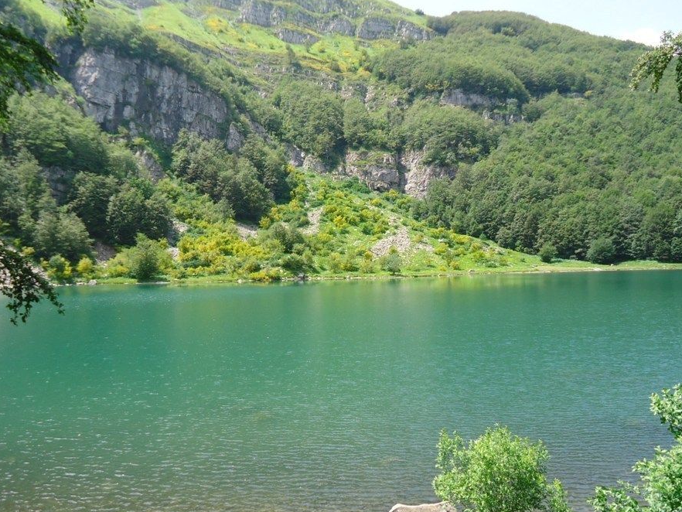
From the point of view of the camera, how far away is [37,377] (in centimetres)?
3105

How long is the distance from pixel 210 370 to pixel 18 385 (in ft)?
36.7

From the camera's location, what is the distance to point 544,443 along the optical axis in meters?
19.4

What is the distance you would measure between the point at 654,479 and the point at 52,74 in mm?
15102

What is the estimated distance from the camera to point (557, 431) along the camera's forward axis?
68.9ft

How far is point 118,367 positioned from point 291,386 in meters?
13.1

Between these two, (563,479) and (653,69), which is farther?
(563,479)

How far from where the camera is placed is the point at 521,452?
457 inches

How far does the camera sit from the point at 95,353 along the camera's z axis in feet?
124

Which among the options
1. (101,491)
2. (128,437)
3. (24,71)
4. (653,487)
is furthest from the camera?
(128,437)

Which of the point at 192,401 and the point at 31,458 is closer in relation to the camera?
the point at 31,458

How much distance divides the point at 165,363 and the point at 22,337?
1815cm

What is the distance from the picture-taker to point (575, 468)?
17.5 m

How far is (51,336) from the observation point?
1764 inches

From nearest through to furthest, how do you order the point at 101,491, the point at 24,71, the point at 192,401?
the point at 24,71 → the point at 101,491 → the point at 192,401

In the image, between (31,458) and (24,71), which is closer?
(24,71)

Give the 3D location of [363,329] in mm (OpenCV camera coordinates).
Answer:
(2116, 7152, 48084)

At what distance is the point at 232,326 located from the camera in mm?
49760

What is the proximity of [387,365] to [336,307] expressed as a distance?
98.4 feet

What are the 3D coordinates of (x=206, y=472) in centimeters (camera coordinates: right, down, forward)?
(-482, 775, 1777)

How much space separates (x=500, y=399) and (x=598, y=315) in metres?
34.1

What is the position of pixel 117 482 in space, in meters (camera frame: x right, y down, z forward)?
(-7.63, 7.76, 16.89)

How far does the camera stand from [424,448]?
1956 centimetres
